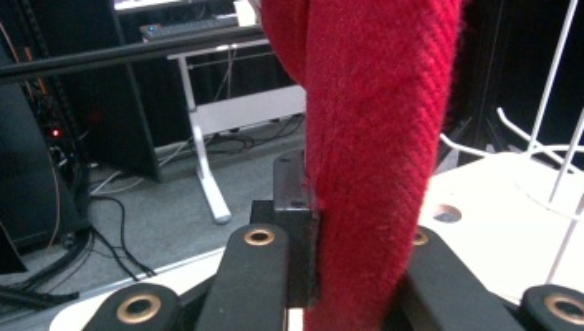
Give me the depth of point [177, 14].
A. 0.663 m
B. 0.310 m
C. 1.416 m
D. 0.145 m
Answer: C
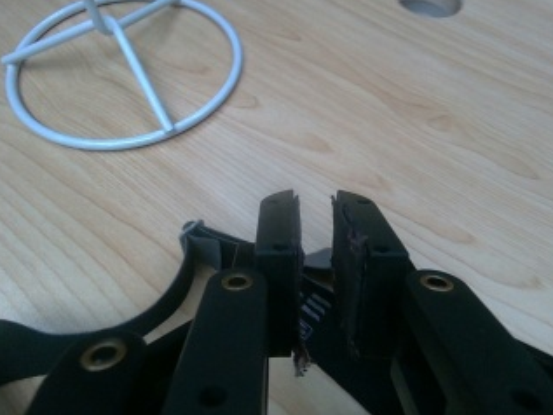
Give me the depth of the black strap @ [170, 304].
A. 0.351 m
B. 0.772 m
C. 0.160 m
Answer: C
